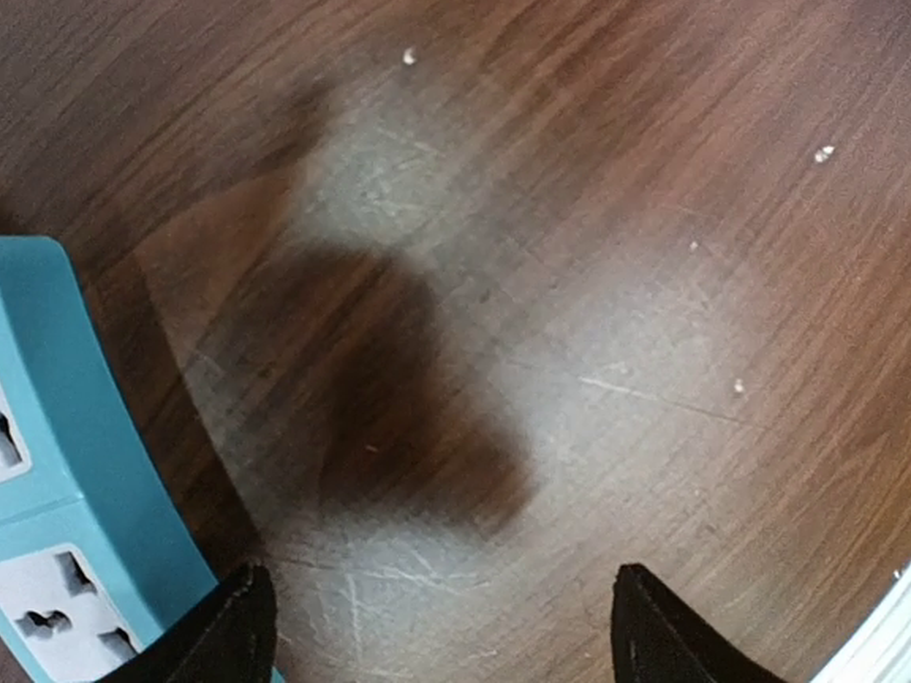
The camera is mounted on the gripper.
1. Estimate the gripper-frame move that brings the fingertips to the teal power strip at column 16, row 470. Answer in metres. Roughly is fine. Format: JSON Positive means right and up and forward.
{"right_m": -0.08, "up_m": 0.03, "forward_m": 0.00}
